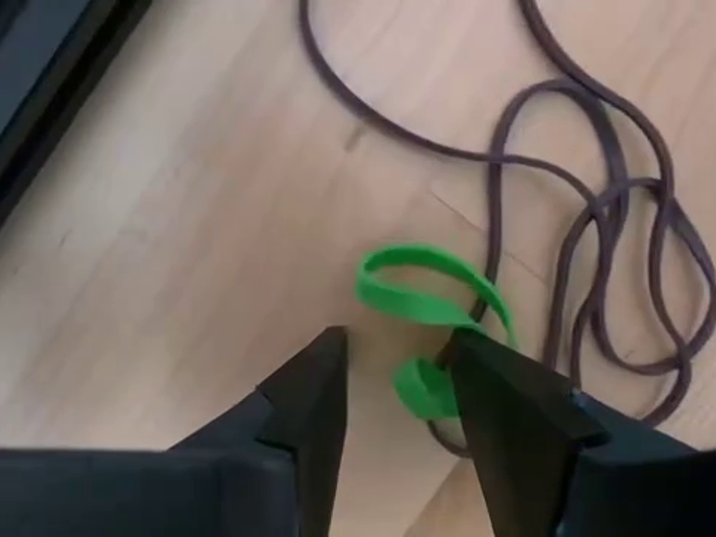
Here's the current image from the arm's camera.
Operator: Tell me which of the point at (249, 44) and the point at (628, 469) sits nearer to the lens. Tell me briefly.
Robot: Going with the point at (628, 469).
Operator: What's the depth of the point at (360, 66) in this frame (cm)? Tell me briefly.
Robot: Around 9 cm.
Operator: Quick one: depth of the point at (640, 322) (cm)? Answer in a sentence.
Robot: Its depth is about 12 cm.
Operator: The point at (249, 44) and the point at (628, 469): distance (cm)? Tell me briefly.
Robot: Roughly 9 cm.
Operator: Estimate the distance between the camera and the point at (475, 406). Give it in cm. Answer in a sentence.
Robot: I'd estimate 9 cm.
